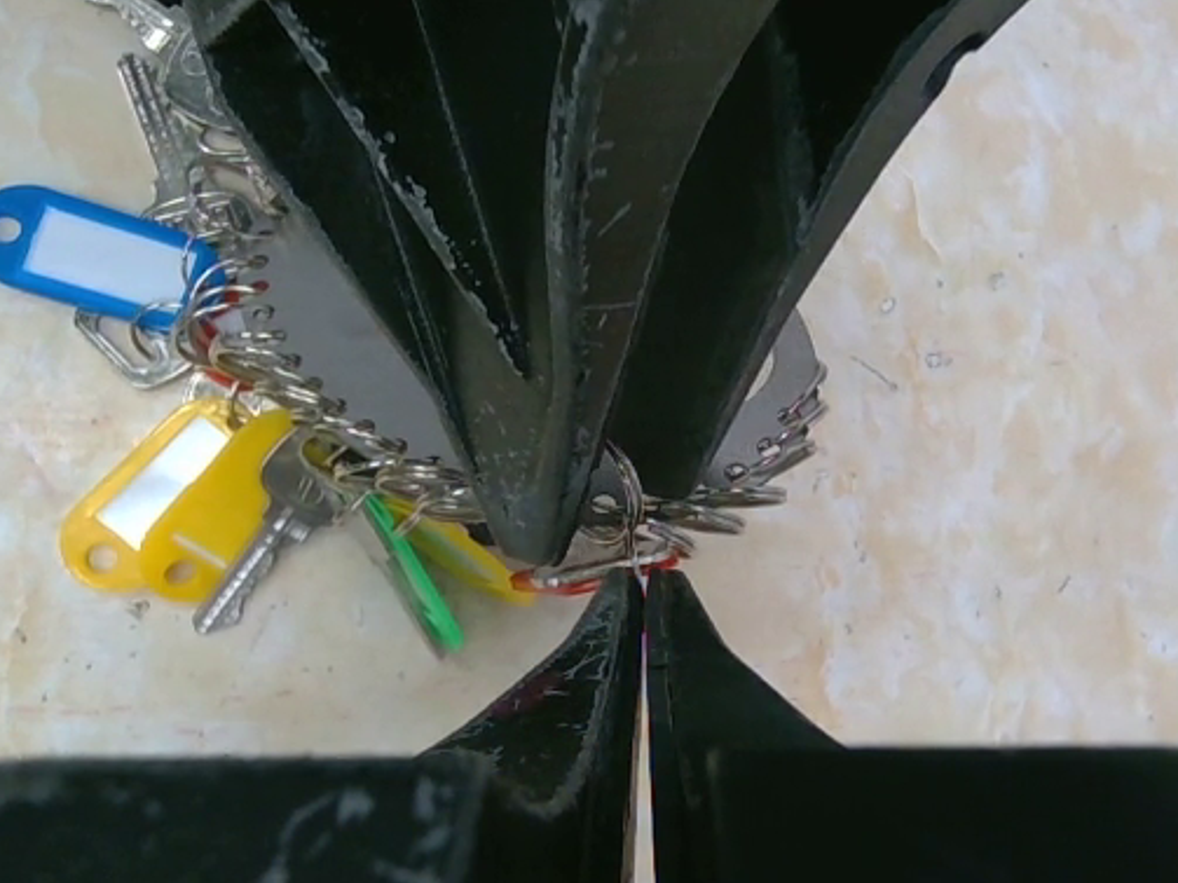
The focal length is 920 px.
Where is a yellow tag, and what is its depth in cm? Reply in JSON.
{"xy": [104, 532], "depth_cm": 19.3}
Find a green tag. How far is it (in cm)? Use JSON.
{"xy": [418, 591], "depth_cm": 21.7}
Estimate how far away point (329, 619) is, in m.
0.213
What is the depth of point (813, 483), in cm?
27.1
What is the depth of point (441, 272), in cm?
11.5
